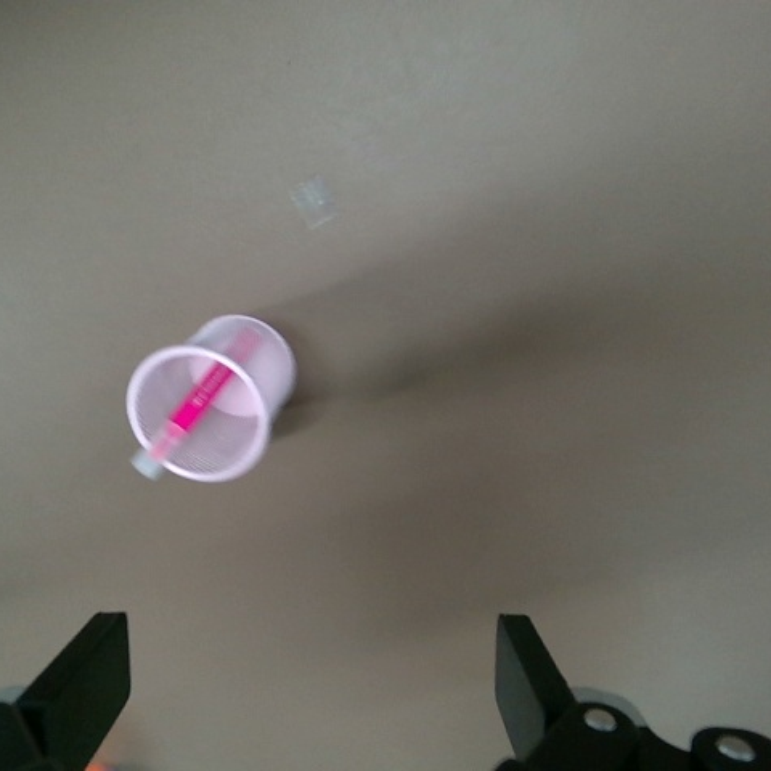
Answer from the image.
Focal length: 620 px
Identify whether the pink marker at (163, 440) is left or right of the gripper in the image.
left
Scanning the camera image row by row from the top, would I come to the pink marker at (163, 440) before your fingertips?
yes
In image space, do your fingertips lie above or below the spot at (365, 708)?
above
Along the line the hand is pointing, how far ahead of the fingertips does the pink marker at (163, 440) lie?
around 23.9 centimetres
